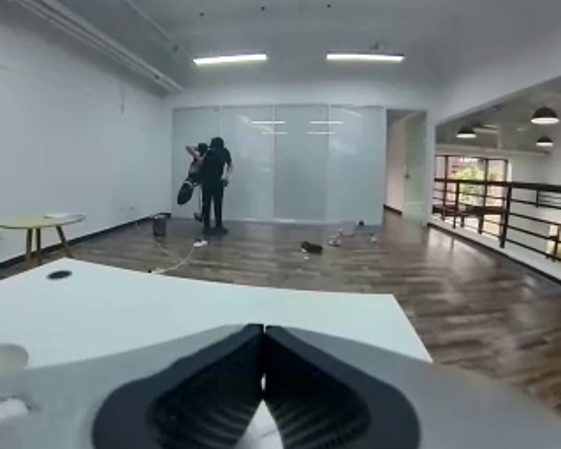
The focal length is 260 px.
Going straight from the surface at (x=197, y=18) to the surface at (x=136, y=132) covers 2.10 metres.
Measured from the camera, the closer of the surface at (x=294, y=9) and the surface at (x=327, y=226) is the surface at (x=294, y=9).
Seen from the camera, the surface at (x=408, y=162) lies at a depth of 5.01 metres.
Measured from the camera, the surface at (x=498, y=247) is 3.04 metres away.
